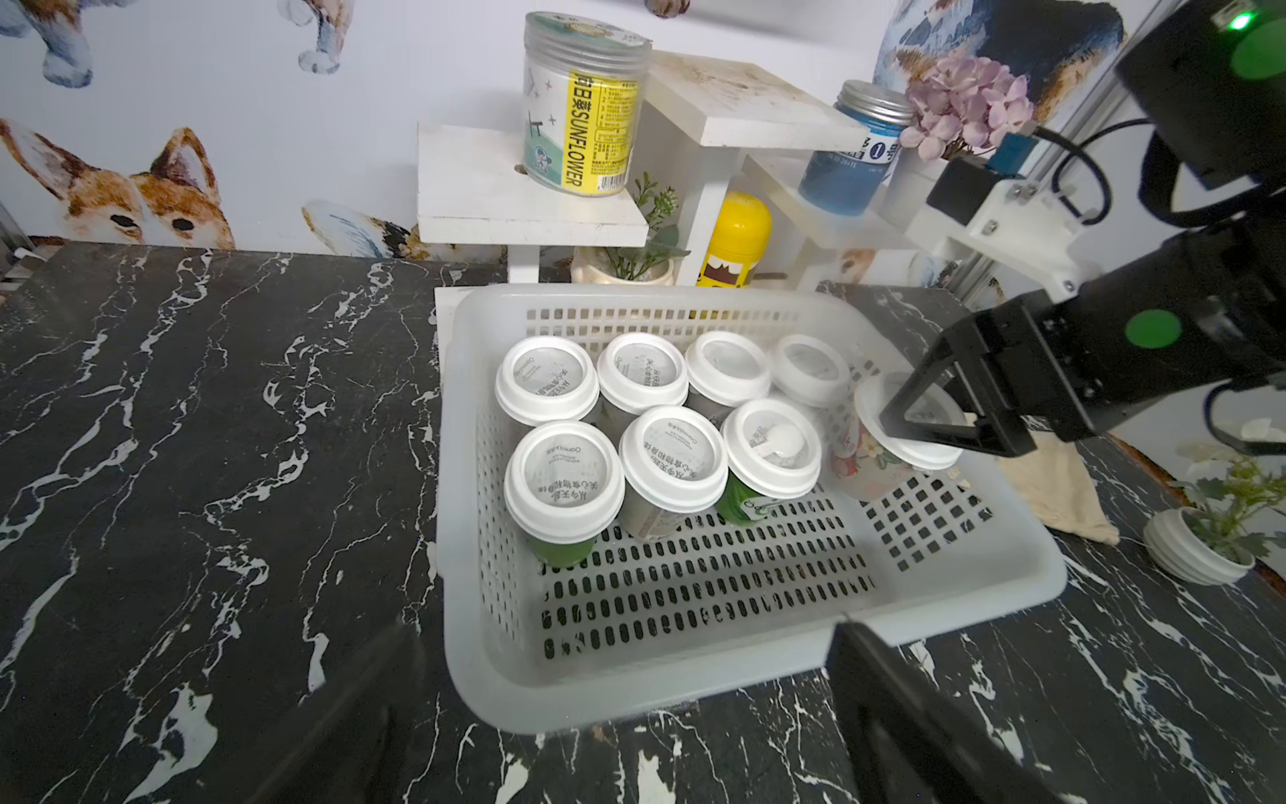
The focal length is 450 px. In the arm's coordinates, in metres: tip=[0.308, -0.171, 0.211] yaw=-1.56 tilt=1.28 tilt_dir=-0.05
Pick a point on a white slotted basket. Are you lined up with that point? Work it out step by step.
White slotted basket: pixel (703, 612)
Where the gripper would land if it went straight down: (549, 788)
Gap right in the image ≈ 0.091 m
Gap up in the image ≈ 0.087 m
Image right, in the arm's axes = (cos(yaw), sin(yaw)) = (cos(-1.56), sin(-1.56)) = (0.011, -1.000)
Image up, in the arm's axes = (-sin(yaw), cos(yaw)) = (1.000, 0.011)
Move = gap right × image right + gap up × image up = 0.091 × (0.011, -1.000) + 0.087 × (1.000, 0.011) = (0.088, -0.090) m
Goal = tip + move = (0.308, -0.171) + (0.088, -0.090) = (0.396, -0.261) m
Distance to move = √(0.088² + (-0.090)²) = 0.126 m
Lined up (within 0.02 m)? 0.126 ≥ 0.02, so no
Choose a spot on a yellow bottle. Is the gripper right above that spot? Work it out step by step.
Yellow bottle: pixel (743, 227)
Where the gripper would land if it went straight down: (549, 788)
Gap right in the image ≈ 0.124 m
Gap up in the image ≈ 0.376 m
Image right, in the arm's axes = (cos(yaw), sin(yaw)) = (cos(-1.56), sin(-1.56)) = (0.011, -1.000)
Image up, in the arm's axes = (-sin(yaw), cos(yaw)) = (1.000, 0.011)
Move = gap right × image right + gap up × image up = 0.124 × (0.011, -1.000) + 0.376 × (1.000, 0.011) = (0.377, -0.120) m
Goal = tip + move = (0.308, -0.171) + (0.377, -0.120) = (0.685, -0.291) m
Distance to move = √(0.377² + (-0.120)²) = 0.396 m
Lined up (within 0.02 m)? 0.396 ≥ 0.02, so no
